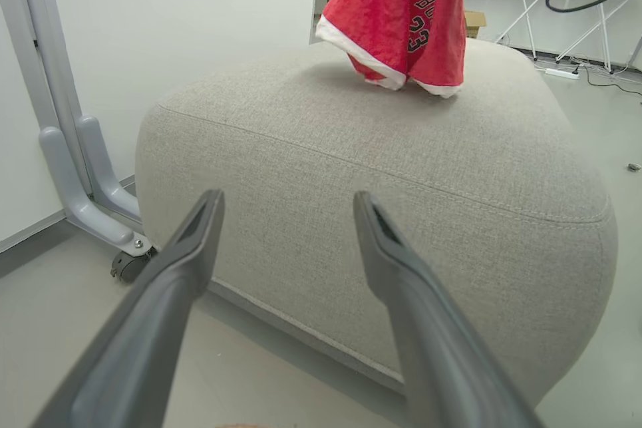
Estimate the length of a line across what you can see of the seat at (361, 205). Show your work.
True size ≈ 51.4 cm
Opposite edges: (136, 178), (617, 237)
Size in pixels = √((617 − 136)² + (237 − 178)²) = 485 px
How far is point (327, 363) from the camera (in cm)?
47.1
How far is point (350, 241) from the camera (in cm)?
30.7
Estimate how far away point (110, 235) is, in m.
0.571
